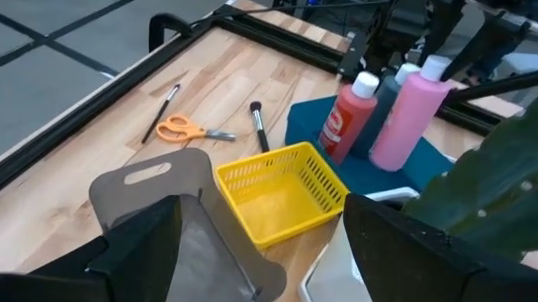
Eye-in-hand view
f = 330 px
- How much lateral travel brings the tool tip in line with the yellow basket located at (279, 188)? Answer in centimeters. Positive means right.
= +4.8
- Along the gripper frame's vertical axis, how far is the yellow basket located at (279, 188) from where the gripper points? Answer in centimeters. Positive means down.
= +15.3
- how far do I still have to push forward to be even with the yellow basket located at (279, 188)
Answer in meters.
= 0.332
